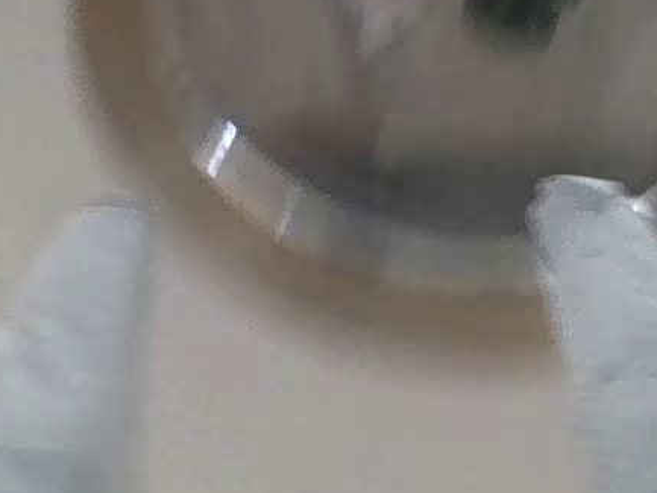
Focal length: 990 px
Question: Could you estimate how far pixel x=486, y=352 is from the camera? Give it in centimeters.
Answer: approx. 36.8 cm

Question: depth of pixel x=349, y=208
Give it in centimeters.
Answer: approx. 37.9 cm

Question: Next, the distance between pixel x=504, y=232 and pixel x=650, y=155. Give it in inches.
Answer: approx. 2.8 in

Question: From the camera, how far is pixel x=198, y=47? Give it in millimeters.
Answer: approx. 395 mm

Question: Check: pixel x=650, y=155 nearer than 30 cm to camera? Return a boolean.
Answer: false

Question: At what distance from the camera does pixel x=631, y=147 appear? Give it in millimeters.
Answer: approx. 404 mm

